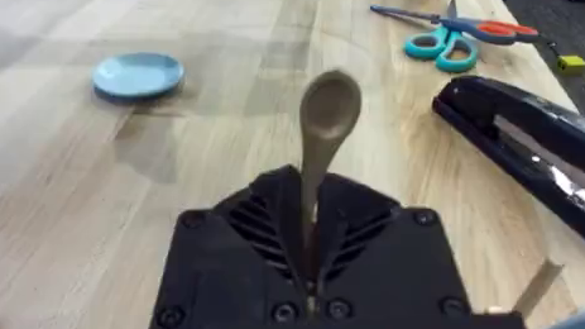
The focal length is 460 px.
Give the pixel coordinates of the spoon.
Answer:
(324, 161)

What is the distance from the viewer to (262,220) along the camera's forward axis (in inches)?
6.01

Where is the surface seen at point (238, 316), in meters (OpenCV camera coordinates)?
(-0.013, 0.036, 0.110)

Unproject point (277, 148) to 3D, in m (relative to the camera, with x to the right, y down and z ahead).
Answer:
(-0.012, -0.013, 0.368)

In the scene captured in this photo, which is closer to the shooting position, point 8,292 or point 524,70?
point 8,292

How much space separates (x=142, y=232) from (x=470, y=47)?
0.40 meters

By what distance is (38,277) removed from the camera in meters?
0.27

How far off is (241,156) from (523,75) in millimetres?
330

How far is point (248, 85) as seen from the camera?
439 mm

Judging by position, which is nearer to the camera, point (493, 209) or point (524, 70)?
point (493, 209)

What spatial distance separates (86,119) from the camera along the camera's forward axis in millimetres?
382

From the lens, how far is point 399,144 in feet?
1.25

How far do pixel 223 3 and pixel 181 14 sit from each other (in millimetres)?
64

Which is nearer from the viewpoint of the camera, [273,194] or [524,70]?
[273,194]

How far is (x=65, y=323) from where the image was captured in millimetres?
247

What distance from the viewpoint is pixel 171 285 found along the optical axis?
0.395ft

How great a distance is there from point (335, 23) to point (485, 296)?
1.277 ft

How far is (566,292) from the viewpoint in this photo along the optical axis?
278mm
